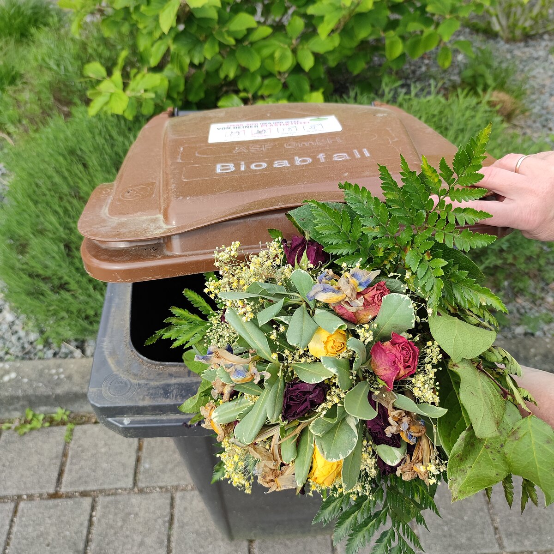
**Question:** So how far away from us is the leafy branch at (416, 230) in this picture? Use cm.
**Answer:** 82.8cm

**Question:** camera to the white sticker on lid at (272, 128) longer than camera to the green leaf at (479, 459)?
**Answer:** yes

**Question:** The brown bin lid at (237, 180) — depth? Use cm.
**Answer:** 97.4cm

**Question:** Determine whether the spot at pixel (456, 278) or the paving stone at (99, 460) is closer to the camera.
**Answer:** the spot at pixel (456, 278)

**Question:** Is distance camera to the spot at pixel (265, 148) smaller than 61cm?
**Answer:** no

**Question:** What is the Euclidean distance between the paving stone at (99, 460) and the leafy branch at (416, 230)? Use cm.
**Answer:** 97.5cm

